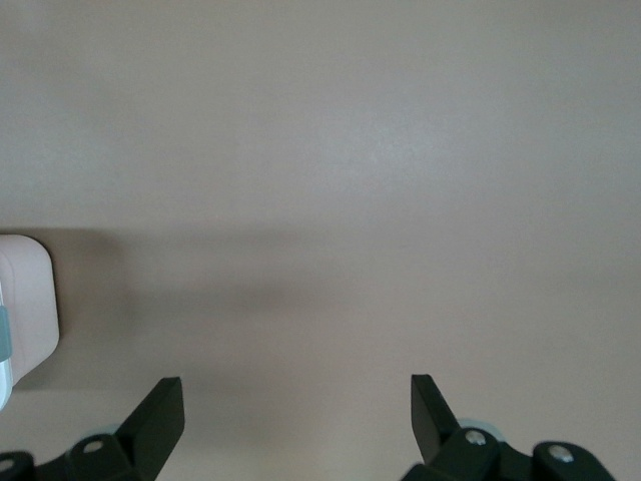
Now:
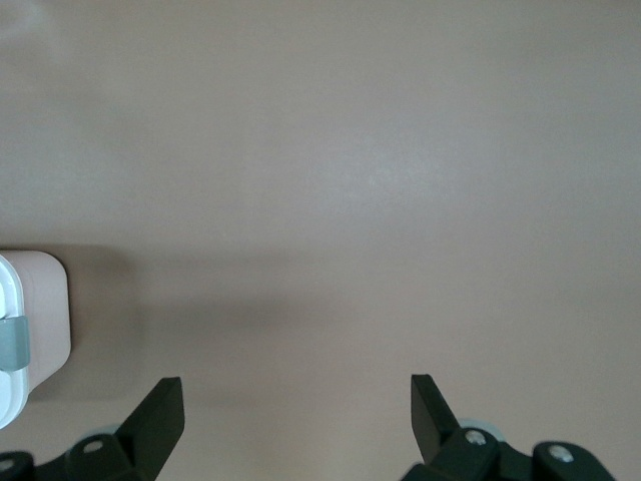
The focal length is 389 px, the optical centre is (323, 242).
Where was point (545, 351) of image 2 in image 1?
[553, 334]
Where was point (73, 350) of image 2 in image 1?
[62, 337]
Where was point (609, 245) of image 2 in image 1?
[623, 224]
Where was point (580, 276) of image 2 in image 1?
[591, 256]
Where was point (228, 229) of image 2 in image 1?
[221, 210]
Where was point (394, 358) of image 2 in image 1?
[396, 343]
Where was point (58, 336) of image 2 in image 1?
[44, 324]
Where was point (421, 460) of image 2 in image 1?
on the gripper
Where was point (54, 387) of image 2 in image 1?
[43, 376]
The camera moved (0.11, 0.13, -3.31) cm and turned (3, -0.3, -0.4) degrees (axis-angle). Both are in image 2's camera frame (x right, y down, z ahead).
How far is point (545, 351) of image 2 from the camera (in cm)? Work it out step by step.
Match in image 1: (553, 334)
Lens distortion: small
Without the rotation = (553, 334) rotated by (-3, 0.3, 0.4) degrees = (558, 358)
Shift in x = 558 - 545 = 13 px
Pixels from centre = 558 - 323 = 235 px
Depth = (focal length · move right - pixels from centre · move ahead) / shift = (389 · 0.11 - 235 · (-3.31)) / 13 = (42.79 - (-777.85)) / 13 = 820.64 / 13 = 63.1 cm
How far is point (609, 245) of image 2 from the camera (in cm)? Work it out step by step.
Match in image 1: (623, 224)
Lens distortion: small
Without the rotation = (623, 224) rotated by (-3, 0.3, 0.4) degrees = (626, 246)
Shift in x = 626 - 609 = 17 px
Pixels from centre = 626 - 323 = 303 px
Depth = (focal length · move right - pixels from centre · move ahead) / shift = (389 · 0.11 - 303 · (-3.31)) / 17 = (42.79 - (-1002.93)) / 17 = 1045.72 / 17 = 61.5 cm
